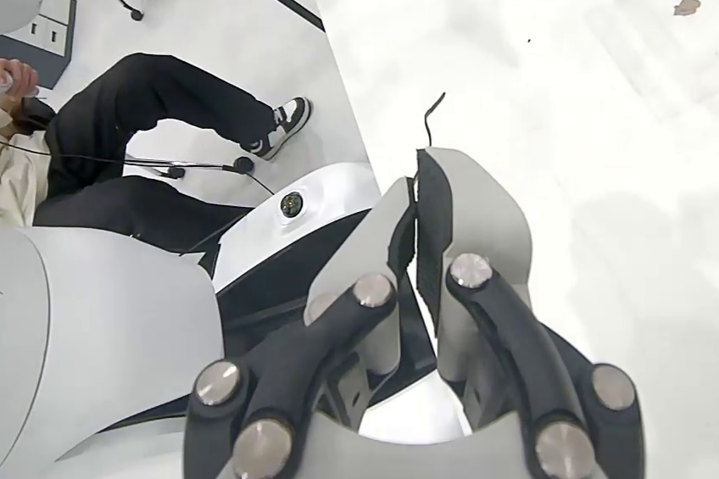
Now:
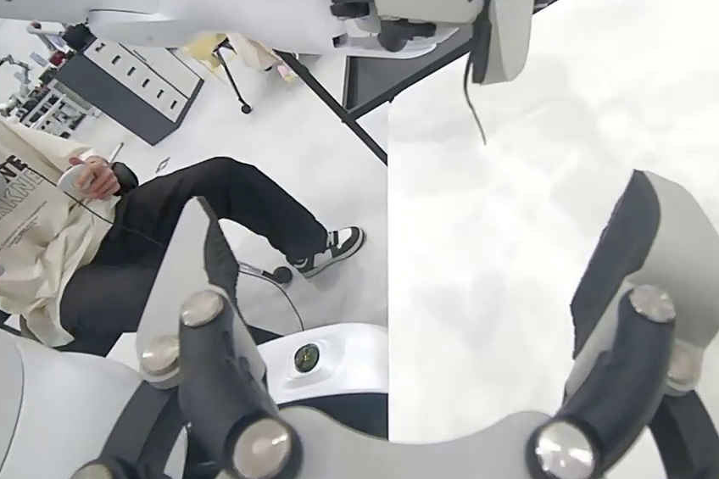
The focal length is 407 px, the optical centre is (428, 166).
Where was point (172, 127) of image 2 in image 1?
[63, 62]
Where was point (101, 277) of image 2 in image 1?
[65, 204]
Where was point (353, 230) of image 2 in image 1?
[298, 100]
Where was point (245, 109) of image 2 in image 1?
[136, 16]
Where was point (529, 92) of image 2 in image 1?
out of view
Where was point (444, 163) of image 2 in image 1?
out of view
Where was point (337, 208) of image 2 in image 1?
[274, 83]
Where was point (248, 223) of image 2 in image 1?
[189, 118]
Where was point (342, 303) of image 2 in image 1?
[312, 162]
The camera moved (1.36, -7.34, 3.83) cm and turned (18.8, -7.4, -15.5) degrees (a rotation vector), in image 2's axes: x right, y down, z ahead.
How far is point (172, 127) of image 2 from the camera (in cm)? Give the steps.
In image 1: (63, 62)
Lens distortion: too large to triangulate
Depth ≈ 302.3 cm
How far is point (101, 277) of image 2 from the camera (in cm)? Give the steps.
In image 1: (65, 204)
Lens distortion: too large to triangulate
Depth ≈ 86.9 cm
